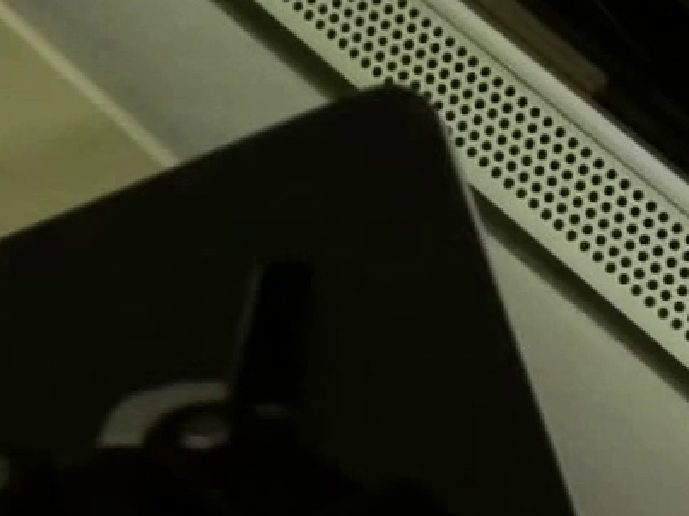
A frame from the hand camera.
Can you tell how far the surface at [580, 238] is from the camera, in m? 0.375 m
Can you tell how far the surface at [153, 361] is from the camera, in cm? 21.1 cm
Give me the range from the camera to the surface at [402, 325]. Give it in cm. 19.6 cm
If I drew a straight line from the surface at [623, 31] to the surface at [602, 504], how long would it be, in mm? 703 mm
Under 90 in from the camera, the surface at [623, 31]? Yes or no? yes
